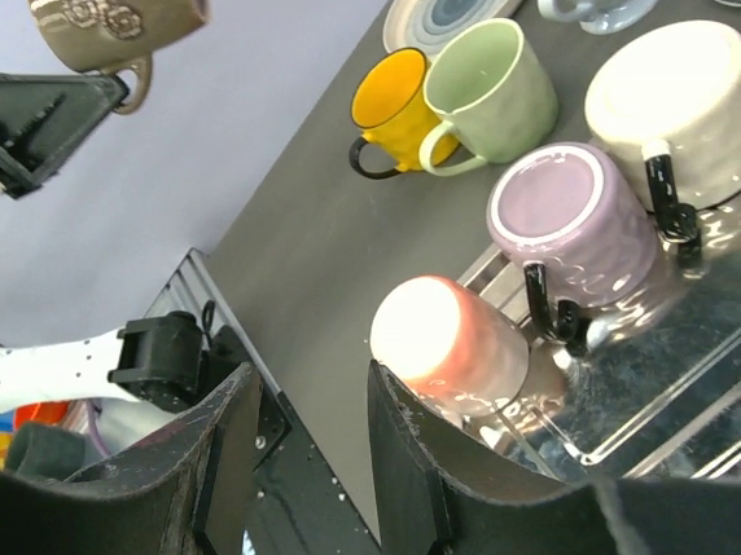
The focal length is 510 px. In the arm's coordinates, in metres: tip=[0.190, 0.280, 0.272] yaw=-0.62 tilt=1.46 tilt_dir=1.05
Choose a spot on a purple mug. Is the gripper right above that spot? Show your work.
Purple mug: at (566, 217)
Going straight down, the gripper lands at: (584, 501)
Gap right in the picture ≈ 0.053 m, after correcting for the viewing angle (in raw pixels, the point is left of the landing spot)
Gap up in the picture ≈ 0.143 m
Picture right, in the arm's axes = (cos(yaw), sin(yaw)) = (cos(-0.62), sin(-0.62)) = (0.814, -0.581)
Picture up, in the arm's axes = (-sin(yaw), cos(yaw)) = (0.581, 0.814)
Move = gap right × picture right + gap up × picture up = 0.053 × (0.814, -0.581) + 0.143 × (0.581, 0.814) = (0.126, 0.086) m
Target = tip + move = (0.190, 0.280) + (0.126, 0.086) = (0.316, 0.366) m
Distance to move = √(0.126² + 0.086²) = 0.153 m
Lined up (within 0.02 m)? 0.153 ≥ 0.02, so no
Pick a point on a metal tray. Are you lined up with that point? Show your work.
Metal tray: at (650, 405)
Going straight down, the gripper lands at: (584, 501)
Gap right in the picture ≈ 0.053 m
Gap up in the picture ≈ 0.050 m
Picture right, in the arm's axes = (cos(yaw), sin(yaw)) = (cos(-0.62), sin(-0.62)) = (0.814, -0.581)
Picture up, in the arm's axes = (-sin(yaw), cos(yaw)) = (0.581, 0.814)
Move = gap right × picture right + gap up × picture up = 0.053 × (0.814, -0.581) + 0.050 × (0.581, 0.814) = (0.072, 0.010) m
Target = tip + move = (0.190, 0.280) + (0.072, 0.010) = (0.262, 0.290) m
Distance to move = √(0.072² + 0.010²) = 0.073 m
Lined up (within 0.02 m)? 0.073 ≥ 0.02, so no
